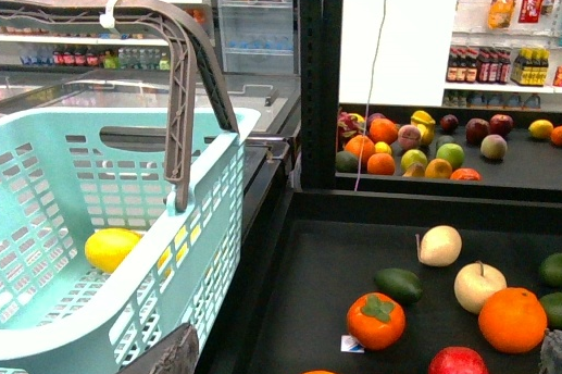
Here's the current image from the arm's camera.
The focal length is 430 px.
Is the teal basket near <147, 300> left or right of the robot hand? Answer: left
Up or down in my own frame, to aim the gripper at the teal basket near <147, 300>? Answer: down
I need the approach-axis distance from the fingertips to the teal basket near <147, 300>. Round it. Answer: 6 in
